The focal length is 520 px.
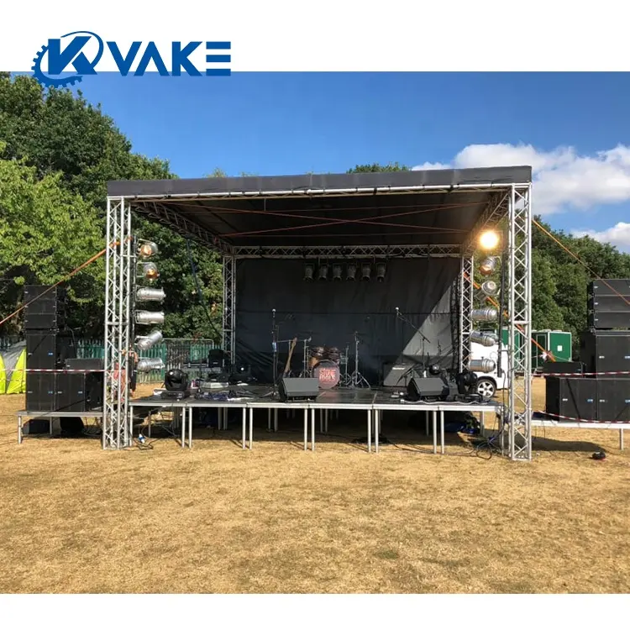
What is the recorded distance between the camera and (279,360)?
12156mm

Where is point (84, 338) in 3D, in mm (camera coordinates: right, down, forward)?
(-9205, 922, 20672)

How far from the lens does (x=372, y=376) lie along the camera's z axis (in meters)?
11.8

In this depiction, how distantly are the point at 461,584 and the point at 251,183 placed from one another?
5692 mm

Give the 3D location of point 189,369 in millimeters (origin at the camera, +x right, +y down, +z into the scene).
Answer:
(-2888, 1246, 11906)

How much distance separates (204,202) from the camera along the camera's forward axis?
332 inches

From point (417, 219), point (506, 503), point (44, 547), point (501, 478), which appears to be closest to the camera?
point (44, 547)

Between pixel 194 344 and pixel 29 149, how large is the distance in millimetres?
10929

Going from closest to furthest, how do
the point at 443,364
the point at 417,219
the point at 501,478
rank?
1. the point at 501,478
2. the point at 417,219
3. the point at 443,364

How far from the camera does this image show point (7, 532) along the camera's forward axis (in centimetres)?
436

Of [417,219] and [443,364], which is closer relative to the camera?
[417,219]

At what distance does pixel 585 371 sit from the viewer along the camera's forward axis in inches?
285

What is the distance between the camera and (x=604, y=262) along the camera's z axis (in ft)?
117

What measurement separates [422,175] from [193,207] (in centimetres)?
399

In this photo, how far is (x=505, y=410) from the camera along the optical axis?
734cm

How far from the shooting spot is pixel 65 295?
8.29 metres

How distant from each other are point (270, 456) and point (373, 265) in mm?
6065

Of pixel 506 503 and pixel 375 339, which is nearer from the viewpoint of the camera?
pixel 506 503

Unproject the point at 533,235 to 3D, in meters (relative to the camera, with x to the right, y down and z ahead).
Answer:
(15.45, -5.61, 36.56)

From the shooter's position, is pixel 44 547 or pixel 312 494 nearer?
pixel 44 547

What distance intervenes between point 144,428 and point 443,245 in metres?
7.47

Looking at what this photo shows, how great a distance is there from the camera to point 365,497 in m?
5.36

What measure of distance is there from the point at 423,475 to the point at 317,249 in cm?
702
